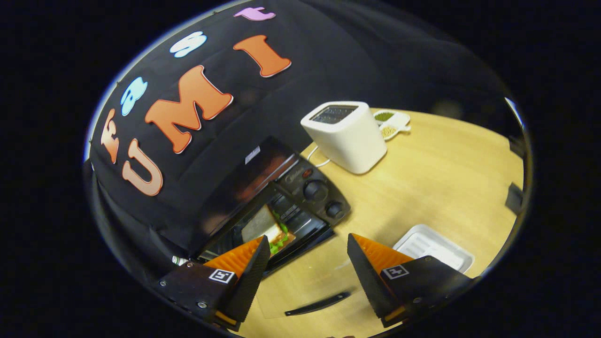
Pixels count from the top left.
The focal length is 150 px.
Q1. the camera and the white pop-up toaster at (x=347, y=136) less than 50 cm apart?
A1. yep

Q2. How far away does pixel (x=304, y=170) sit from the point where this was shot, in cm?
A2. 20.4 cm

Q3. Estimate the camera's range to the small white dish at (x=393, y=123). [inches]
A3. 15.8 in

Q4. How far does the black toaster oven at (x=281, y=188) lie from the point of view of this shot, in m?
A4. 0.202 m

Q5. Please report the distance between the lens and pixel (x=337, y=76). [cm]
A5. 57.7 cm

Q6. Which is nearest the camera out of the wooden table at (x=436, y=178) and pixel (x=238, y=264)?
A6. pixel (x=238, y=264)

